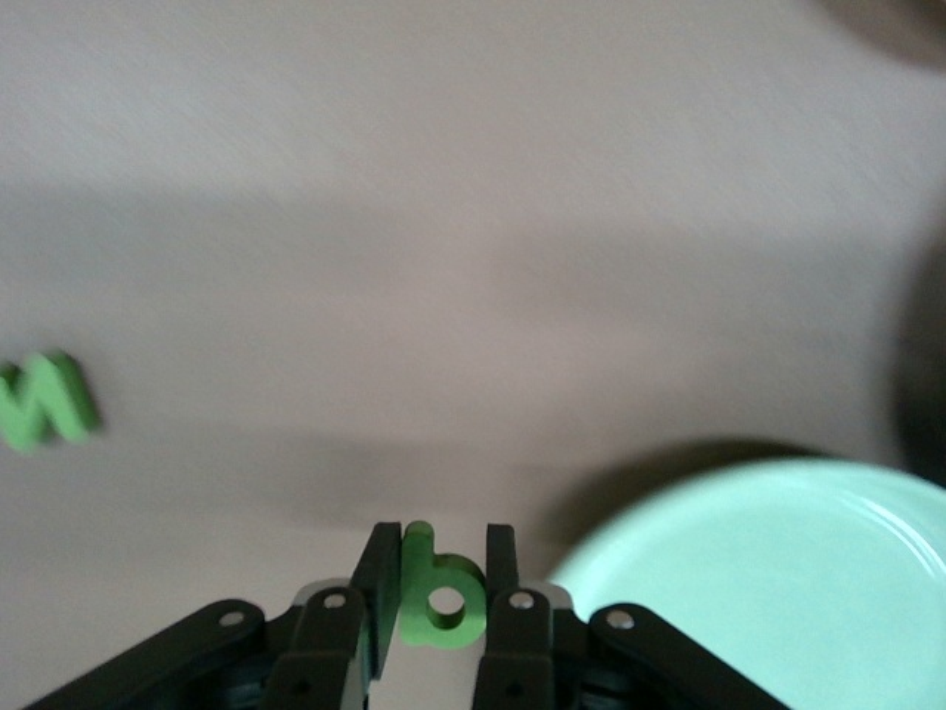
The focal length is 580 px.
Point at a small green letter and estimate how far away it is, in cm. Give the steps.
Position in the image: (45, 395)
Endpoints: (36, 355), (50, 429)
Size in pixels = √((50 - 36)² + (429 - 355)²) = 75 px
Physical size ≈ 2.8 cm
Distance = focal length × physical size / size in pixels = 580 × 2.8 / 75 = 21.7 cm
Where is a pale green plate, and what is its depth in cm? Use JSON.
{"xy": [800, 568], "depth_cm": 22.0}
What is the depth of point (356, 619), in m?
0.112
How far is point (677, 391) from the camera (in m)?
0.206
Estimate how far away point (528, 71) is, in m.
0.180
